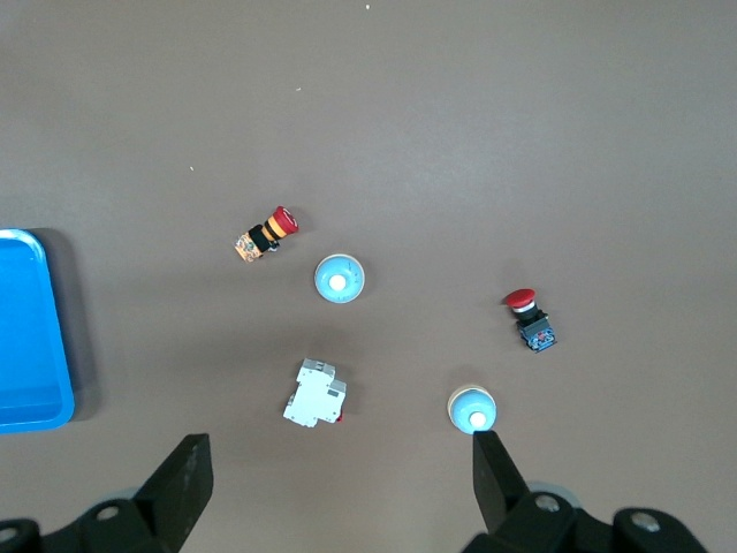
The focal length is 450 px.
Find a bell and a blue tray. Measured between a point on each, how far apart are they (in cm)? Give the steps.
Bell: pixel (471, 408), depth ≈ 58.5 cm
Blue tray: pixel (29, 334), depth ≈ 58.7 cm
Offset across the image ≈ 59.5 cm
Depth offset = 58.7 − 58.5 = 0.2 cm
Distance = √(offset across the image² + depth offset²) = √(59.5² + 0.2²) = 59.5 cm
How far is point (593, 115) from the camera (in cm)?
55.5
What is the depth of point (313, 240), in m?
0.577
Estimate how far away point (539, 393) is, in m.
0.612
